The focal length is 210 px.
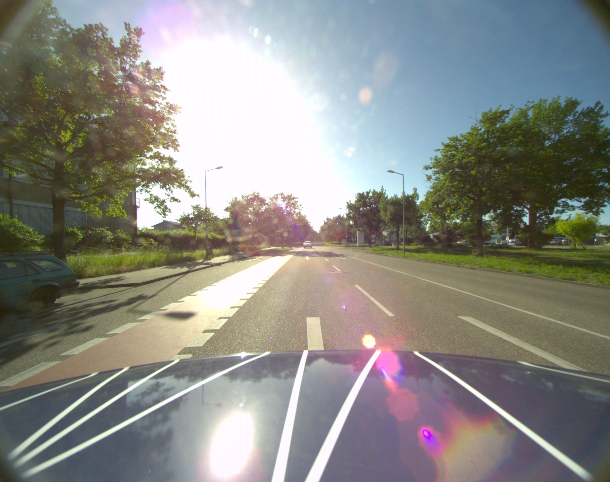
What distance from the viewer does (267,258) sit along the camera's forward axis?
21.3 meters

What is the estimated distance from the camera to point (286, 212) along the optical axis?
4134cm

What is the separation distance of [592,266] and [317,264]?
14319mm

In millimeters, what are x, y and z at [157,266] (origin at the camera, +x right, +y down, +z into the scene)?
(-9615, 1461, 13833)

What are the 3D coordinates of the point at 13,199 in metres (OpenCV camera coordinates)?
(-20.08, -3.01, 14.71)

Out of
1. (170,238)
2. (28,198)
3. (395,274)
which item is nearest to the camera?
(395,274)

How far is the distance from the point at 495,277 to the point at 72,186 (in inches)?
800

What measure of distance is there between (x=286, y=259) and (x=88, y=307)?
14.2 meters

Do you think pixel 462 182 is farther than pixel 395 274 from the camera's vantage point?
Yes

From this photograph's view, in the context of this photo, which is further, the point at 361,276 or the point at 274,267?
the point at 274,267

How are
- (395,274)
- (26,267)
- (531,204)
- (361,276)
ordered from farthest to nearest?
(531,204) → (395,274) → (361,276) → (26,267)

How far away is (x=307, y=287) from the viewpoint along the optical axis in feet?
25.6

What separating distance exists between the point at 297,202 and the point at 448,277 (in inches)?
1266

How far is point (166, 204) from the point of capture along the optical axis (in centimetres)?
1567

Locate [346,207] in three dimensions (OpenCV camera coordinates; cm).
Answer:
(771, -685, 4094)

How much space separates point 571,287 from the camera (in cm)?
794

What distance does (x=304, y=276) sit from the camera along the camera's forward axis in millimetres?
10257

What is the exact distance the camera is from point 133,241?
2484 cm

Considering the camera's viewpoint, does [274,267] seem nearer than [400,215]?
Yes

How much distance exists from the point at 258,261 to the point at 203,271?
5.85 metres

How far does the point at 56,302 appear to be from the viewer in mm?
5792

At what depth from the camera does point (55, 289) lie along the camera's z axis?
5.72 meters

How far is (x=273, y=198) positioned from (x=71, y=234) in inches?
1124
